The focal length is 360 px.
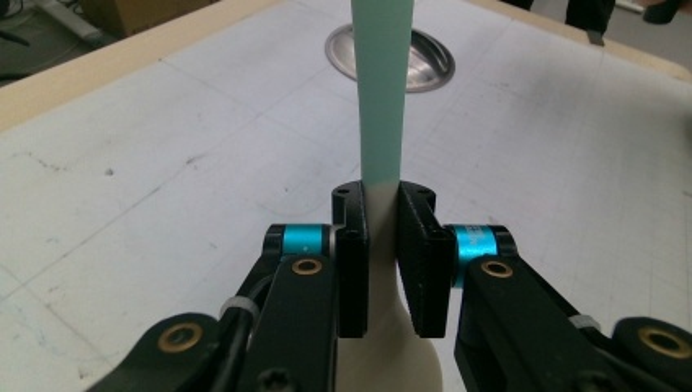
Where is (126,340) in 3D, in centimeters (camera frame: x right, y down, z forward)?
(-11.6, 7.7, 18.6)

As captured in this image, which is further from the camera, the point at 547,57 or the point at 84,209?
the point at 547,57

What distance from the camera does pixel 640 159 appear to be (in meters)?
0.339

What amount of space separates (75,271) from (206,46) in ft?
0.876

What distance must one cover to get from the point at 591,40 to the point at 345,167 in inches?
19.72

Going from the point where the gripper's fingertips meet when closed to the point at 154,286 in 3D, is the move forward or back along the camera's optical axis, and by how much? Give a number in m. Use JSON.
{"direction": "forward", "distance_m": 0.093}

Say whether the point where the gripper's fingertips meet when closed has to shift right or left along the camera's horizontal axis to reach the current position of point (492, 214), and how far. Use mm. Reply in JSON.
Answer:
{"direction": "right", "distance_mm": 102}

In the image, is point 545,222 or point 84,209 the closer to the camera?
point 84,209

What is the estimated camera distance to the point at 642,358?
5.2 centimetres

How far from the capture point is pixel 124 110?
29.8 centimetres

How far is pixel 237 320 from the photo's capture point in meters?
0.062

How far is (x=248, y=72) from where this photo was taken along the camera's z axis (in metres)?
0.354

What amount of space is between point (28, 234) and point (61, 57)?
1.569 m

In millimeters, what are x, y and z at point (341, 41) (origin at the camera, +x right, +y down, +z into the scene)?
(-5, -177, 406)

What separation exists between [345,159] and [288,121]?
0.214 feet

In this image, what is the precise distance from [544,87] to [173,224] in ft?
1.335

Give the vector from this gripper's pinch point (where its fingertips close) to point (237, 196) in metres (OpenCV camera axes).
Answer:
(-0.088, -0.007, 0.141)

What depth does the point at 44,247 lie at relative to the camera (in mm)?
214

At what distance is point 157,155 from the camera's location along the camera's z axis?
0.887ft

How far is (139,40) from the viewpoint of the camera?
386 millimetres

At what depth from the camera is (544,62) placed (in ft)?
1.449

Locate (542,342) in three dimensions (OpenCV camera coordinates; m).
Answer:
(0.029, 0.022, 0.052)

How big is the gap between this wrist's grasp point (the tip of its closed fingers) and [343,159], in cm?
18.2

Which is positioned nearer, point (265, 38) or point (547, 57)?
point (265, 38)

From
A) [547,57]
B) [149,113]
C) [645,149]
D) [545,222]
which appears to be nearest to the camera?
[545,222]

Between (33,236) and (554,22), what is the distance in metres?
0.686

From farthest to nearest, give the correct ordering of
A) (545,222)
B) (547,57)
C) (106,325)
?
1. (547,57)
2. (545,222)
3. (106,325)
